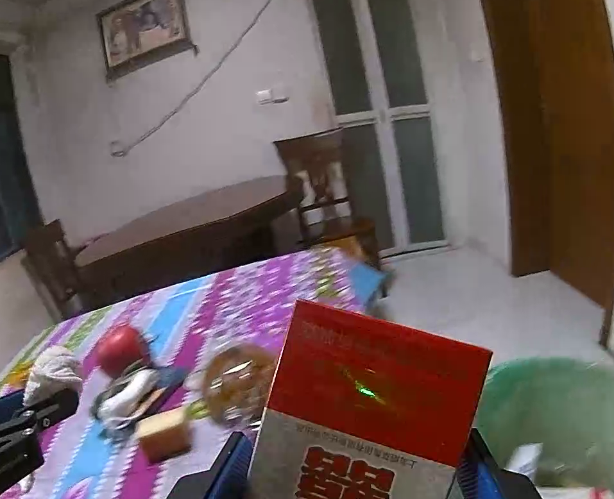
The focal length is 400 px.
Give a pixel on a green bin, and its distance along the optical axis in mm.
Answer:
(586,412), 309 mm

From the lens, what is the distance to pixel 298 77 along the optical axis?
234.8cm

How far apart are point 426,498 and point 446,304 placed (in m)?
2.019

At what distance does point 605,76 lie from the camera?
119.3 cm

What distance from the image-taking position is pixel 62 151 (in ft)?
7.666

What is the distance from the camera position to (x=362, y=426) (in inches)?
3.55

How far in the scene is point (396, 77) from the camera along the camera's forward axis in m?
2.411

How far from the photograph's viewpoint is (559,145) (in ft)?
5.559

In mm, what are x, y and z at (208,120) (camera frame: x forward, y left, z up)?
(2381, 633, 840)

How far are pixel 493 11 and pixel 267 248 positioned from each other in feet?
6.133

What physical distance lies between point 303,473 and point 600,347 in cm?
175.4

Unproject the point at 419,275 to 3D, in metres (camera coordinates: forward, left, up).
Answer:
(2.396, -0.696, -0.152)

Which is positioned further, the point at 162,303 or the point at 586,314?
the point at 586,314

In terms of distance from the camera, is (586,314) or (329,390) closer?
(329,390)

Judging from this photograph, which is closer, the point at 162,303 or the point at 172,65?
the point at 162,303

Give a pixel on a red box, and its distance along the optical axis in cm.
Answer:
(365, 450), 8.8 cm

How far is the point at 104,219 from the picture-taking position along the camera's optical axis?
249.7cm

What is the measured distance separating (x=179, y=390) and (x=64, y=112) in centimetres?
267.9

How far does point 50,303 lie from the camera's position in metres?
2.046
